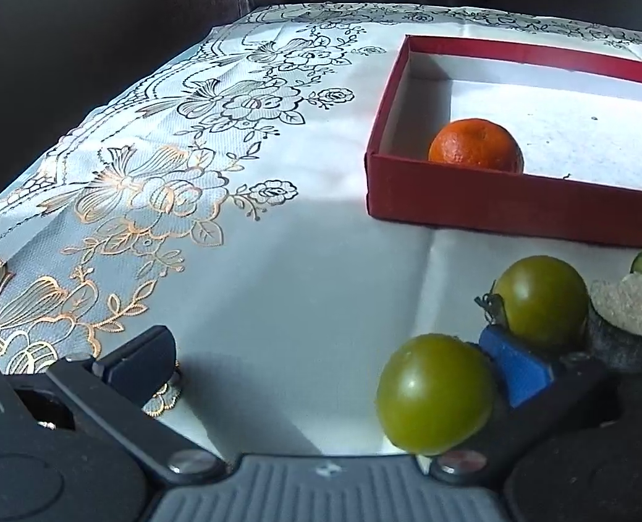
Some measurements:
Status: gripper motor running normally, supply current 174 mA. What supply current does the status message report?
The reported supply current is 174 mA.
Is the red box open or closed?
The red box is open.
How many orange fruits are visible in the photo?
There is one orange fruit visible.
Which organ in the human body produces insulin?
The pancreas
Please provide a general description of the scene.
A surface is covered with a pale cloth decorated with a floral pattern. A red box with a white interior and an orange fruit are visible at the upper right, while round green fruits lie nearer the camera. The dark jaws of a gripper extend into view along the bottom.
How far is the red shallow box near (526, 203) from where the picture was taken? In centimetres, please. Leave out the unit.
17.8
